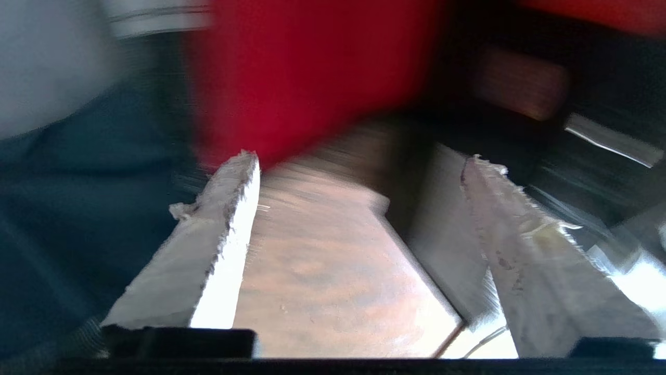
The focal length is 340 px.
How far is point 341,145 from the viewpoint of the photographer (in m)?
0.31

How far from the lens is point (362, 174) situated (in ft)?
1.11
